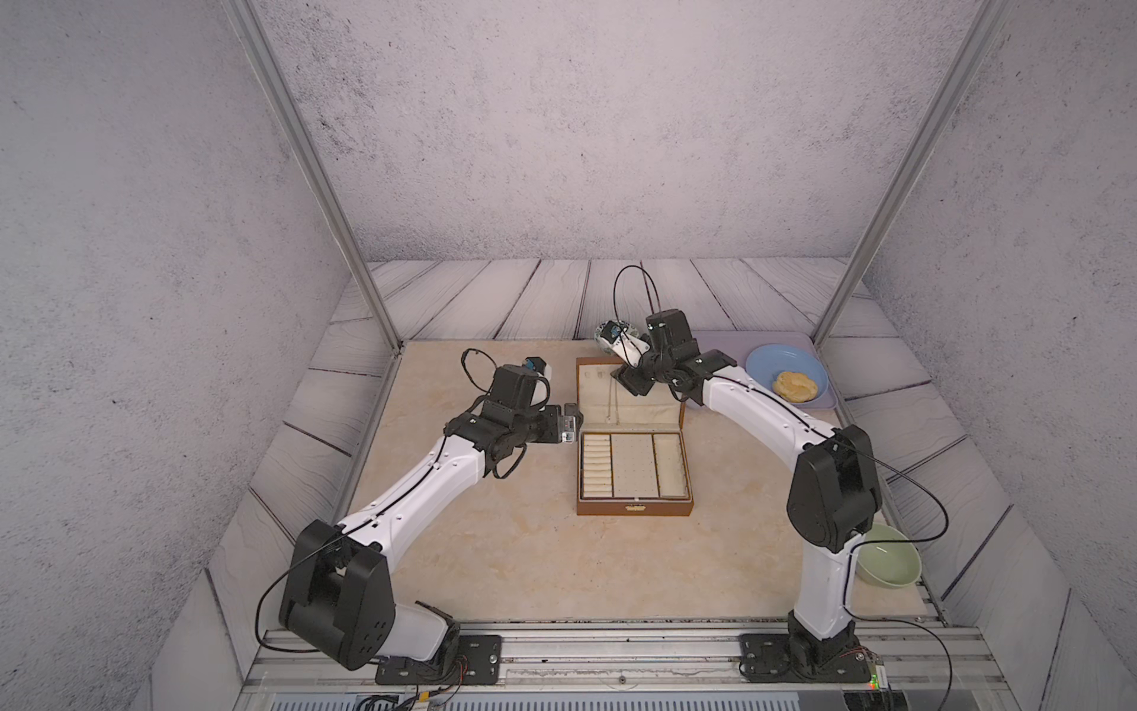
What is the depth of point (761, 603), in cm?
80.7
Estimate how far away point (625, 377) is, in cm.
81.7
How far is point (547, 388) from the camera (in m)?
0.681
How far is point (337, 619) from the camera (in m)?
0.418
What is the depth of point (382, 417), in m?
1.084
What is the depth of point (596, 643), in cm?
77.3
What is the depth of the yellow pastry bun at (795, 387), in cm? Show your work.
Real size ~ 10.3 cm
Opposite edges: (774, 380), (816, 394)
Apparent size = sqrt((816 - 774)**2 + (394 - 380)**2) = 44 px
Focal length ~ 450 px
Depth = focal length * real size / apparent size = 450 * 10.3 / 44 = 105.3 cm
